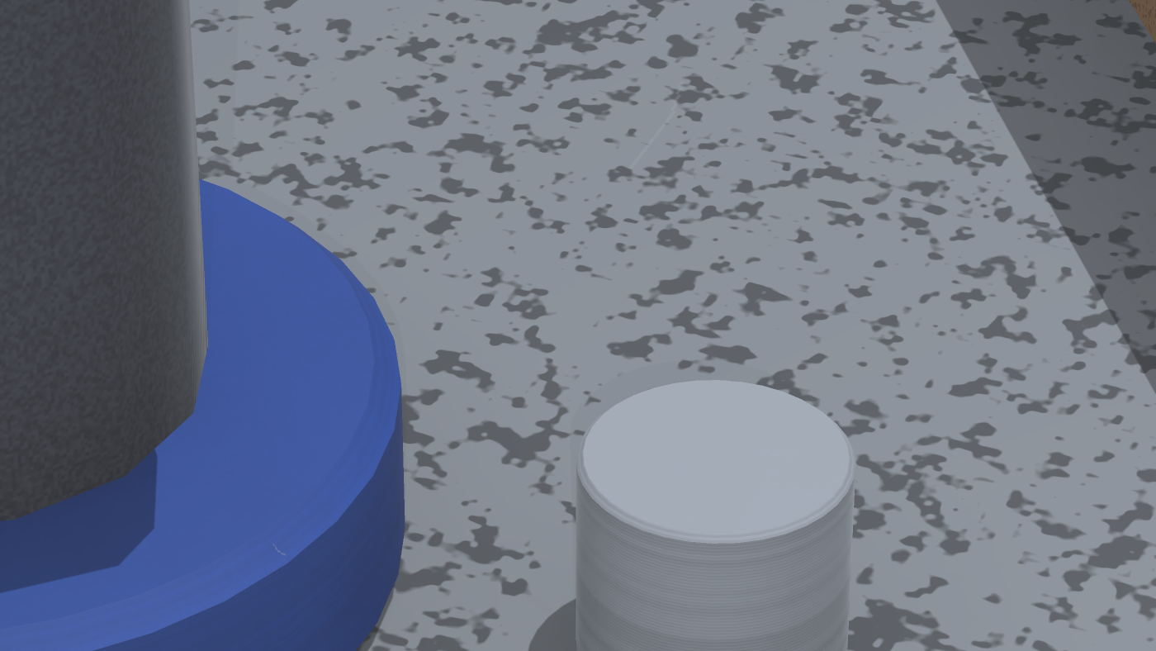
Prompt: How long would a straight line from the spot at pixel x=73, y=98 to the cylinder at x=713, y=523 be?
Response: 4.3 inches

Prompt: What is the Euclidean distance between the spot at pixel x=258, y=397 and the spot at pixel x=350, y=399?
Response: 0.5 inches

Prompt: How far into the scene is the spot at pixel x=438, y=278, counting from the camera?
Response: 29.1 inches

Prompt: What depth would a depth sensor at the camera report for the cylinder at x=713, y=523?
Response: 24.4 inches

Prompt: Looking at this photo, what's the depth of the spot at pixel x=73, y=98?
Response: 23.4 inches

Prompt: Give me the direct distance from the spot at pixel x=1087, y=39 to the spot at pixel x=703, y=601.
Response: 8.7 inches

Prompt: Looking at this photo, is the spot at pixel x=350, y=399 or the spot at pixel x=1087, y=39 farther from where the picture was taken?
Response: The spot at pixel x=1087, y=39

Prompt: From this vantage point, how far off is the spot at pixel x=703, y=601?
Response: 24.6 inches

